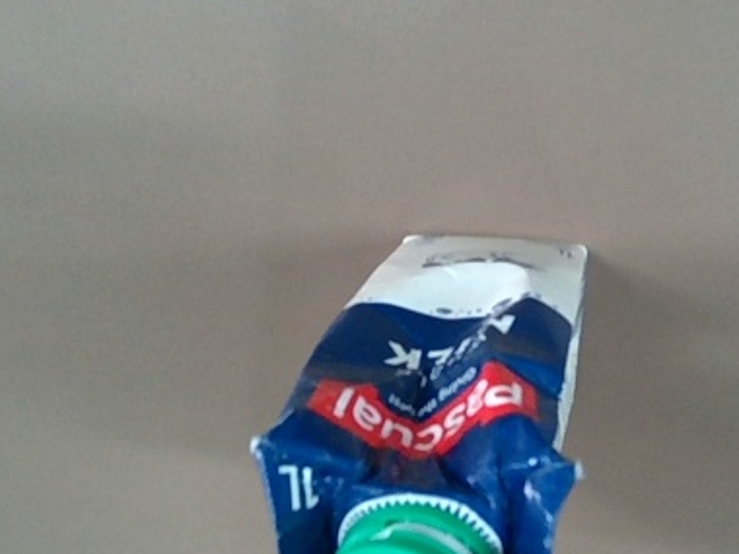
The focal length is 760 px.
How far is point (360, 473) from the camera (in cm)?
13.4
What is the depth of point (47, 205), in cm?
32.0
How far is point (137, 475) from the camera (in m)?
0.357
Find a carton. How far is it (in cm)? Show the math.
Pixel: (436, 490)
Endpoints: (271, 505), (558, 515)
Size in pixels = sqrt((558 - 271)**2 + (515 - 505)**2) = 287 px
Physical size ~ 5.1 cm
Depth = focal length * physical size / size in pixels = 760 * 5.1 / 287 = 13.5 cm
